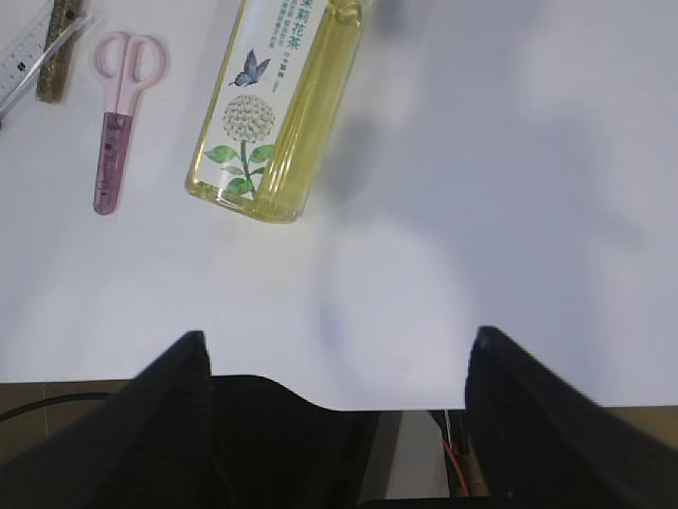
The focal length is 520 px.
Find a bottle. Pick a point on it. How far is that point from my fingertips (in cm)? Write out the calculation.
Where the fingertips would meet: at (335, 344), depth ≈ 12.1 cm
Bottle: at (290, 52), depth ≈ 26.9 cm
Forward = object depth - fingertip depth = 26.9 - 12.1 = 14.8 cm
Right of the fingertips ≈ -2.5 cm
Down from the fingertips ≈ -12.0 cm
Distance = √(forward² + right² + down²) = √(14.8² + (-2.5)² + (-12.0)²) = 19.2 cm
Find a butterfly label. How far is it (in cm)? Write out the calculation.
Pixel: (277, 31)
Edges: (221, 75), (290, 101)
Size in the image = √((290 - 221)² + (101 - 75)²) = 74 px
Physical size ≈ 4.1 cm
Depth = focal length × physical size / size in the image = 520 × 4.1 / 74 = 28.8 cm
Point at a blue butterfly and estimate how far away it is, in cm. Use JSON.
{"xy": [252, 71], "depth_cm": 27.3}
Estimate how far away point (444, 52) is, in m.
0.31
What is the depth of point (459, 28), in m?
0.31
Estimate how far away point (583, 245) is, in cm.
29.7
